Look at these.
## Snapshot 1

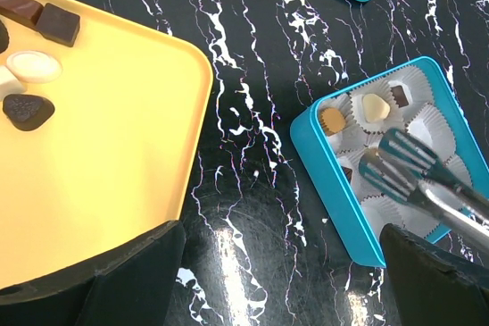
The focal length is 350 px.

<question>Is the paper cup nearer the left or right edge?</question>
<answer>Right</answer>
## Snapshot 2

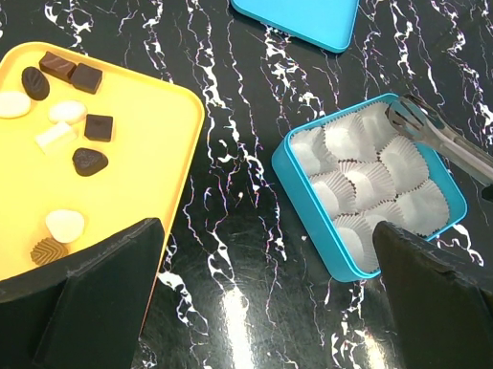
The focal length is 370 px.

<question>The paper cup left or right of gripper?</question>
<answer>Right</answer>
